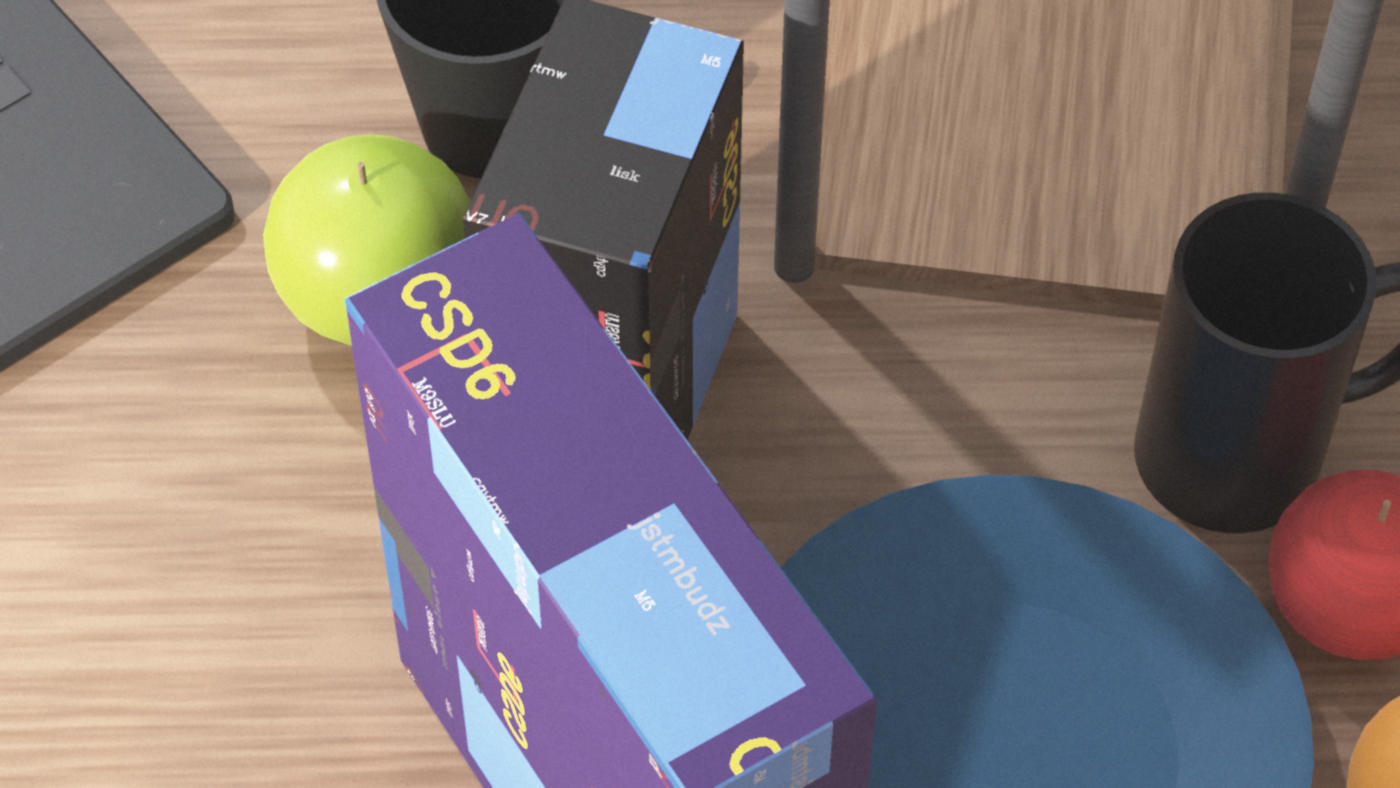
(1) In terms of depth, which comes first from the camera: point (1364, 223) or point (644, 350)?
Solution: point (644, 350)
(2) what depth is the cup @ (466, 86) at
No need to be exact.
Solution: around 114 cm
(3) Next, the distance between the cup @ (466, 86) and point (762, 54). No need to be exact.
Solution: around 14 cm
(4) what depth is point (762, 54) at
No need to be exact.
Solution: around 123 cm
